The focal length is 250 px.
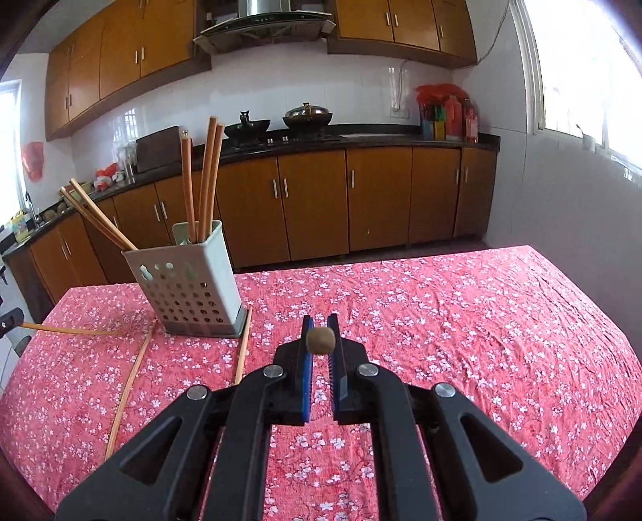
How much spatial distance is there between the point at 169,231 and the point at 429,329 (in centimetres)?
154.5

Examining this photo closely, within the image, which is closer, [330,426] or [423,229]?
[330,426]

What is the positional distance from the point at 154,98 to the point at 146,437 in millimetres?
2264

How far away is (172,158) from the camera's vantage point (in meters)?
1.547

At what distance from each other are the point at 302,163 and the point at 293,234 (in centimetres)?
43.5

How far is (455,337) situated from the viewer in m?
0.276

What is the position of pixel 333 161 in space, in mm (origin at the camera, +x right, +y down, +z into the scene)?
(73, -551, 1301)

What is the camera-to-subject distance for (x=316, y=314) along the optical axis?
34.0 centimetres

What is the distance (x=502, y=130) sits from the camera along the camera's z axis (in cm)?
123.1

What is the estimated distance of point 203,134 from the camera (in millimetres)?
1568

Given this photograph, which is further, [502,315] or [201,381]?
[502,315]

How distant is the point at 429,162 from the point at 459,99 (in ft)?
2.319

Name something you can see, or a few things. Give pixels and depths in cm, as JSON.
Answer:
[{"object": "table", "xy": [462, 320], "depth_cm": 30.1}]

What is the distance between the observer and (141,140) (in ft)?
4.665

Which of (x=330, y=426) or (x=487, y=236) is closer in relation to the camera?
(x=330, y=426)

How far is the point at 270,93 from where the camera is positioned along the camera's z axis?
1503mm

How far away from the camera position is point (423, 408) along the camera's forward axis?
0.065m

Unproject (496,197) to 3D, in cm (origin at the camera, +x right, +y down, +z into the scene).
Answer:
(133.2, -47.5, 148.3)
